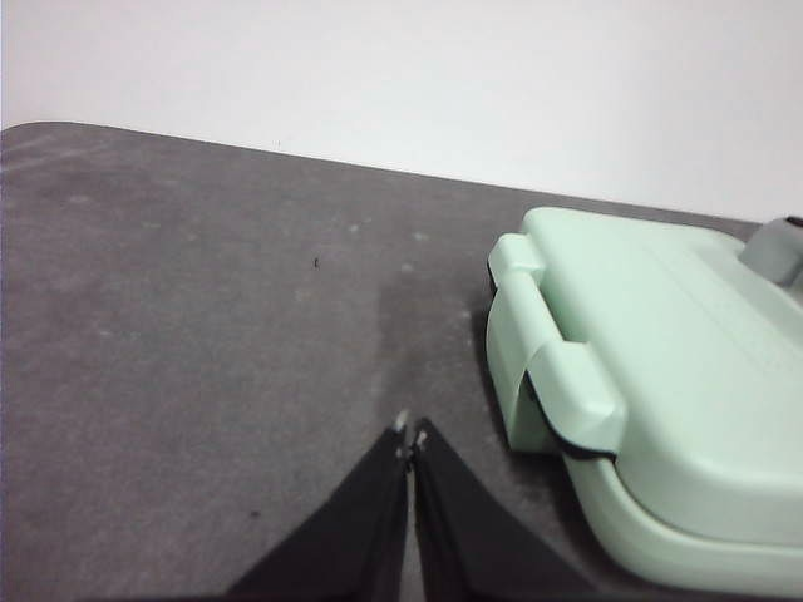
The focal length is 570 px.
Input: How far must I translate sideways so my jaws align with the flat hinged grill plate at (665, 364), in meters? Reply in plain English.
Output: To line the gripper up with the flat hinged grill plate at (665, 364), it needs to move 0.108 meters to the right.
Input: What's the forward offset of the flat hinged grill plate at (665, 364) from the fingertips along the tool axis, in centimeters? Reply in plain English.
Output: Looking down the gripper's axis, the fingertips are behind the flat hinged grill plate at (665, 364) by 11.6 centimeters.
